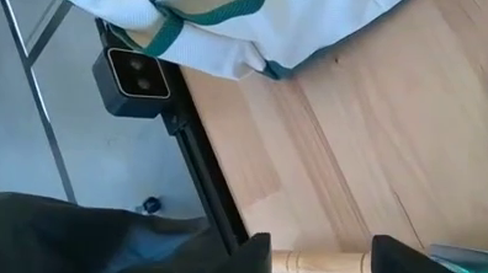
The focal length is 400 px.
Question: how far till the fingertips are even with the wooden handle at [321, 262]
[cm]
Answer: Roughly 11.9 cm ahead of the tips.

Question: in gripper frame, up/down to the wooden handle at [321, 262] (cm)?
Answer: I'd say 7.6 cm down.

